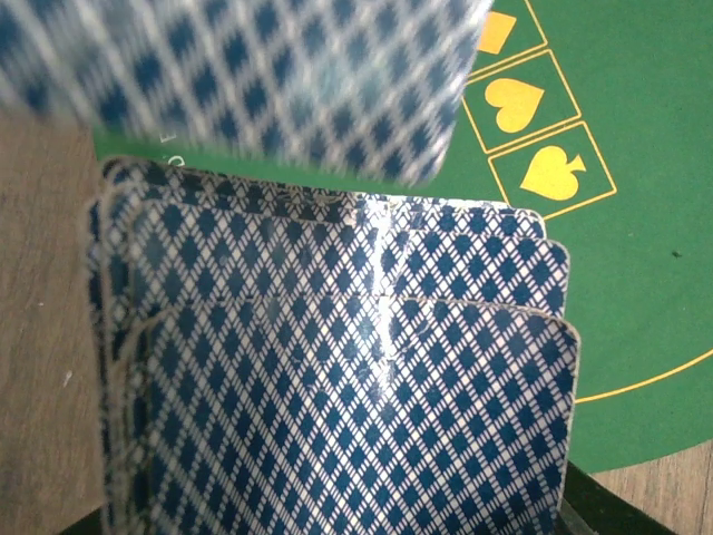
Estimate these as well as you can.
Input: Camera-to-point column 668, row 200 range? Give it in centimetres. Round it. Tell me briefly.
Output: Roughly 23 cm.
Input: Next: point column 634, row 156 or point column 50, row 256, which is closer to the camera? Tell me briefly.
Output: Closer: point column 634, row 156
Input: What's the range from the camera to point column 123, row 152? Give it in centimetres. Round it. Tell me briefly.
Output: Roughly 27 cm from the viewpoint.
Input: Give an estimate of the distance between point column 593, row 373 and point column 533, row 457. Give it in centimetres. Round it. Tell me briefly.
Output: 19 cm
Input: What depth would a depth sensor at the camera report for point column 533, row 457? Give it in centimetres. Round it. Tell me briefly.
Output: Roughly 6 cm.
Input: Along the viewing direction, how far away is point column 593, row 373? Give it in centimetres. Round it. Tell me briefly.
Output: Around 22 cm.
Input: How far from the camera would you say point column 500, row 68 is? Give it in centimetres. Round it. Answer in a sentence.
Output: It's roughly 24 cm from the lens.
